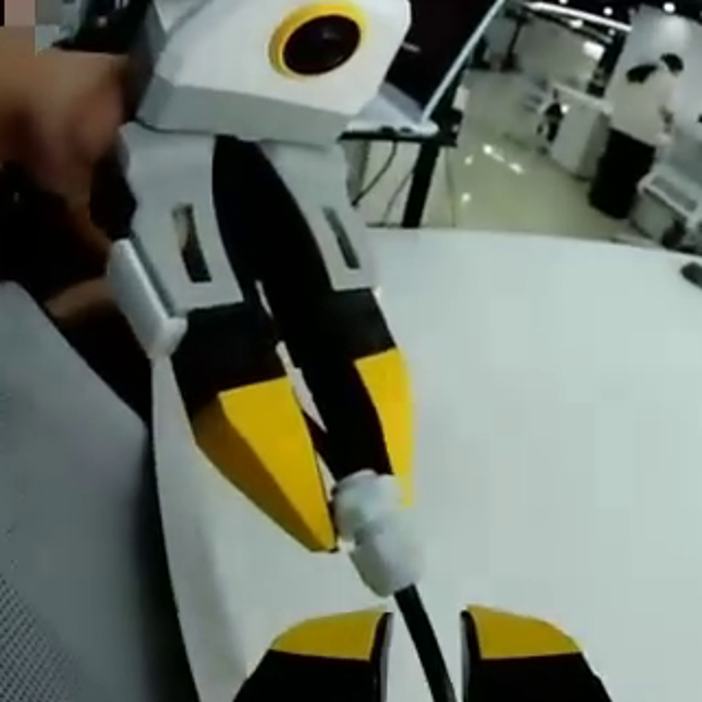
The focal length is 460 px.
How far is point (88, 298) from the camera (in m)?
0.534
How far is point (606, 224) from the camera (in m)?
3.060
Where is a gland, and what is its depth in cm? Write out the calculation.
Position in the image: (370, 519)
Endpoints: (353, 476), (401, 589)
Size in pixels = √((401 - 353)² + (589 - 476)²) = 123 px
Actual size ≈ 3.2 cm
Distance from the camera = focal length × actual size / size in pixels = 460 × 3.2 / 123 = 12.0 cm
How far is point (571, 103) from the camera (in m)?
3.339
